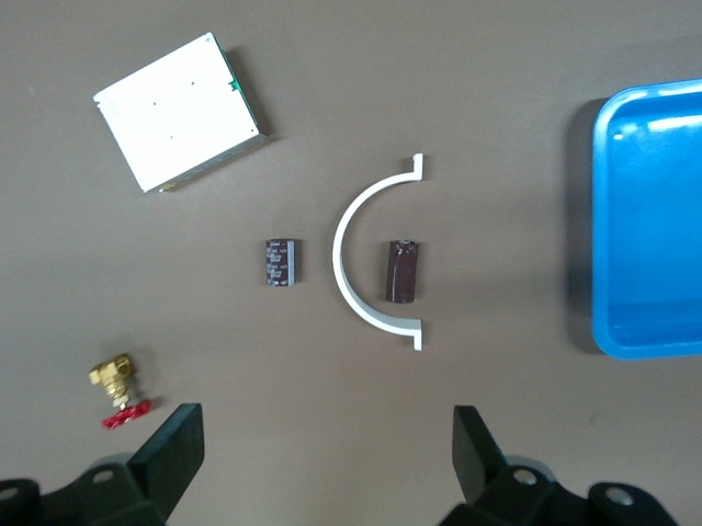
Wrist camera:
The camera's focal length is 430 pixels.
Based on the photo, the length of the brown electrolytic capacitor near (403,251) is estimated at 6 cm.
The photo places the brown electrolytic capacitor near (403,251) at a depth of 42 cm.
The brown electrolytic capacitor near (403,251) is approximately 3 cm in width.
